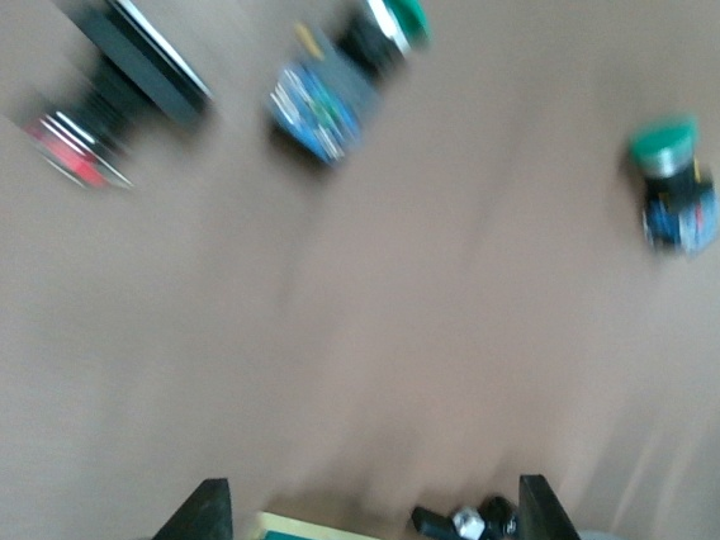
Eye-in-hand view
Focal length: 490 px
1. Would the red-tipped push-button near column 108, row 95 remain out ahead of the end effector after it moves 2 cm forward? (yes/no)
yes
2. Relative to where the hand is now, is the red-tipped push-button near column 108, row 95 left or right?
Left for the red-tipped push-button near column 108, row 95.
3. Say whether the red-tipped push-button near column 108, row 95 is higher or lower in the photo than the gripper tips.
In the photo, the red-tipped push-button near column 108, row 95 appears higher than the gripper tips.
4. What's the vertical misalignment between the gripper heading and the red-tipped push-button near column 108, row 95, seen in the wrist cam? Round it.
Just 14 cm up.
